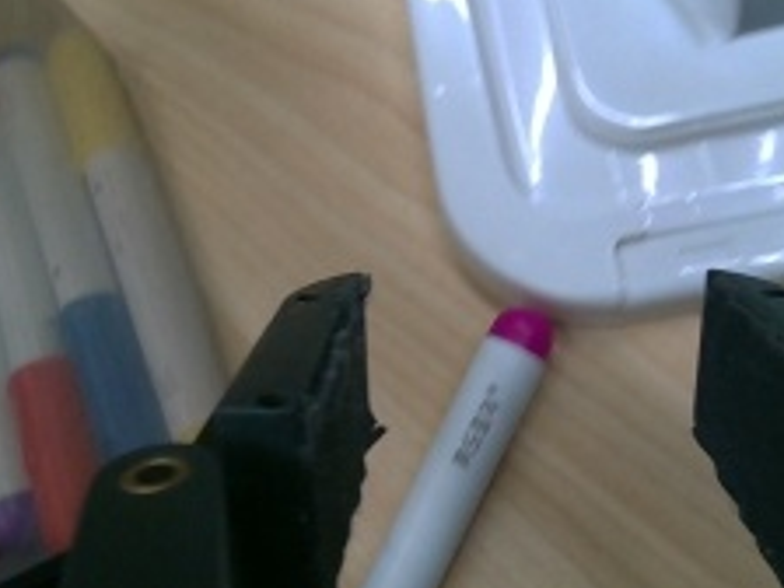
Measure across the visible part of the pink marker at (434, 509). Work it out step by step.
True span ≈ 1.3 cm
Edges: (410, 497), (466, 526)
Span in the image = √((466 - 410)² + (526 - 497)²) = 63 px
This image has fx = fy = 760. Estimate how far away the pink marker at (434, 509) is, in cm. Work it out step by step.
Distance = focal length × true span / span in the image = 760 × 1.3 / 63 = 15.7 cm
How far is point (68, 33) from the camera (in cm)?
21.4
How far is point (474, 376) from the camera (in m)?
0.17
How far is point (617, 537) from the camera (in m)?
0.16
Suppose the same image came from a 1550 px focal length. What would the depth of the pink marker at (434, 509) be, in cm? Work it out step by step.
Distance = focal length × true span / span in the image = 1550 × 1.3 / 63 = 32.0 cm
